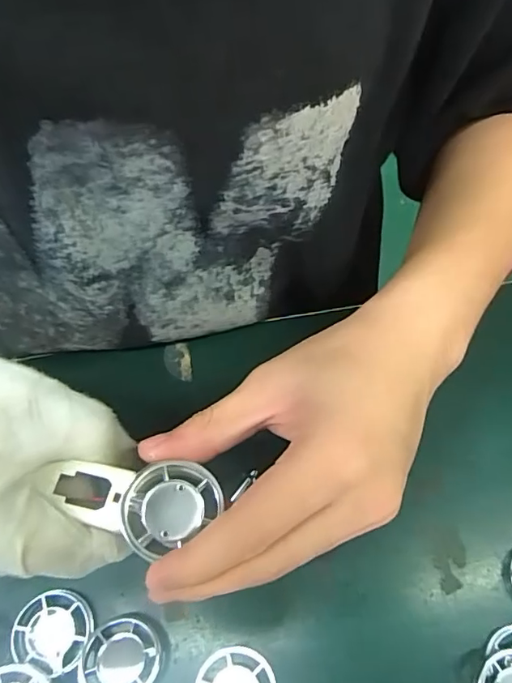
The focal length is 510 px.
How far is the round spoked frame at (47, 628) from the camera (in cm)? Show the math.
Endpoints: (72, 591), (36, 667)
True span: about 4.2 cm
Span in pixels = sqrt((72 - 36)^2 + (667 - 591)^2) = 84 px
Depth = focal length * true span / span in pixels = 510 * 4.2 / 84 = 25.5 cm
